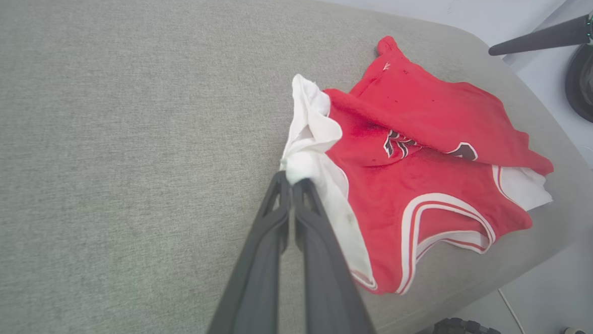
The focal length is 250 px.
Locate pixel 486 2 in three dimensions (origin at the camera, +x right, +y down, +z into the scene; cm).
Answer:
(60.6, -52.4, 73.3)

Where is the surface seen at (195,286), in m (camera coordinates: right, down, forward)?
(-0.072, 0.086, 0.179)

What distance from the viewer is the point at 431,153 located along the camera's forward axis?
0.286 metres

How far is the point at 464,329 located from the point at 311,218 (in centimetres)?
58.8

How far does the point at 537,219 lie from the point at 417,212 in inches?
8.90

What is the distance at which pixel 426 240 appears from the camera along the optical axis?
0.782 feet

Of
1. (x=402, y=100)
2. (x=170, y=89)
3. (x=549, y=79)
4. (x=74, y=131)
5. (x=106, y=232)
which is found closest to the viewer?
(x=106, y=232)

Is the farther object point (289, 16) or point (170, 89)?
point (289, 16)

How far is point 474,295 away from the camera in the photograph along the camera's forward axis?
0.275 meters

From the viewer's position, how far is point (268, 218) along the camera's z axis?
77 mm

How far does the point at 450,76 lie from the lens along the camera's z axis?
0.400 meters

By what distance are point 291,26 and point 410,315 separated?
0.379 metres

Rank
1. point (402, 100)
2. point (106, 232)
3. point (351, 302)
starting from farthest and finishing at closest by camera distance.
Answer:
point (402, 100), point (106, 232), point (351, 302)

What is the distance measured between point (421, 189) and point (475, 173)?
0.096 m

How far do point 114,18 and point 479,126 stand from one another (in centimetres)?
46.8

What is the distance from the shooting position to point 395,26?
444mm

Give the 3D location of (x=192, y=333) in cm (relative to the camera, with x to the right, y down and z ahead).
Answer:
(-7.1, 11.3, 16.9)

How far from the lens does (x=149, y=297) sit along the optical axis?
16.8 centimetres

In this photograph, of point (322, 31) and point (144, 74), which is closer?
point (144, 74)

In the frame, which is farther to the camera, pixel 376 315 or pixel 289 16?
pixel 289 16

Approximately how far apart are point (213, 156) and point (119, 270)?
107 mm

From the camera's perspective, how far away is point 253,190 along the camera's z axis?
0.716 ft

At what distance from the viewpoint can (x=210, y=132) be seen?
0.755ft
